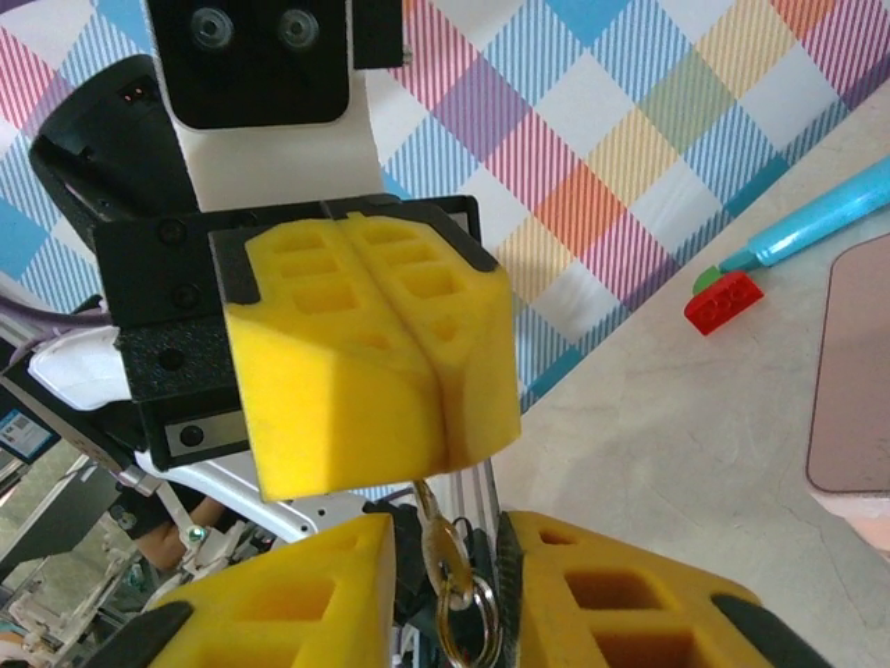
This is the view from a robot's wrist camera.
I'd like to know the width of the red block. Use cm.
approximately 3.9 cm
Seen from the camera, which is farther off, the turquoise tube or the pink tin?
the turquoise tube
